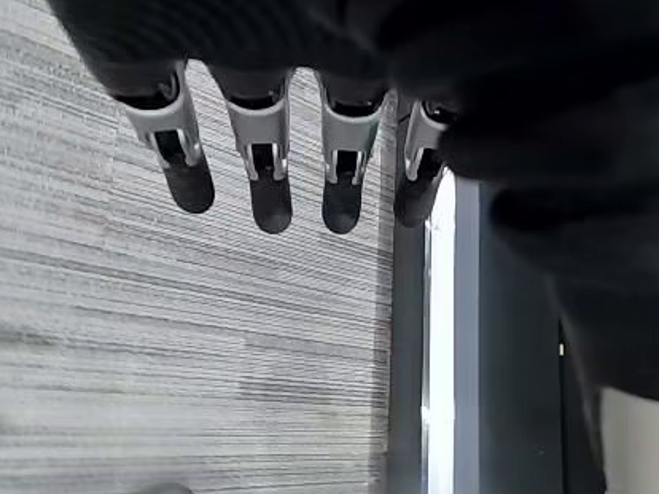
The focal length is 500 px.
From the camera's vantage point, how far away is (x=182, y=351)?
1.891ft

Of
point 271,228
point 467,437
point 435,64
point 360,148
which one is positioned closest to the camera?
point 435,64

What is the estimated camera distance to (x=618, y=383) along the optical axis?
66 millimetres

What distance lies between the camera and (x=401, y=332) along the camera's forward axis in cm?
71.4

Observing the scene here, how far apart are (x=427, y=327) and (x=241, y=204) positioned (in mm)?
293

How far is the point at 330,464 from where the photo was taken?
64.5 centimetres

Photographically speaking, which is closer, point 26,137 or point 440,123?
point 440,123

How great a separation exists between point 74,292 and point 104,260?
1.84 inches

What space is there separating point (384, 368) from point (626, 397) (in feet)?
2.276

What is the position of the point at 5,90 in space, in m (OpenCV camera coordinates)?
(-0.332, -0.158, 0.544)

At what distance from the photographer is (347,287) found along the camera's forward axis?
0.736 m

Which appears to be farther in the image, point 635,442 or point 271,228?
point 271,228

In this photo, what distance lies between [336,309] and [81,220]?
1.120 ft

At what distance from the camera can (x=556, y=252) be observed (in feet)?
0.204

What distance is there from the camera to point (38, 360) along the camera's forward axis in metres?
0.497

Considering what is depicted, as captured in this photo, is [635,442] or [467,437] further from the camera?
[467,437]

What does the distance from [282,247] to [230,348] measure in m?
0.158

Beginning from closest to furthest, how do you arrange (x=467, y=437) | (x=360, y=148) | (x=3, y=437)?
(x=360, y=148) → (x=3, y=437) → (x=467, y=437)

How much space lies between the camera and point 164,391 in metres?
0.554

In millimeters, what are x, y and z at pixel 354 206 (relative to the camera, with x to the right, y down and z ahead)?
(9, -15, 191)

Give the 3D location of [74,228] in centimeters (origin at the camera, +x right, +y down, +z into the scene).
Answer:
(-27.3, -1.8, 54.7)

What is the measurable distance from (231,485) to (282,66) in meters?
0.582

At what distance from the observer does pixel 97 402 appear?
20.28 inches
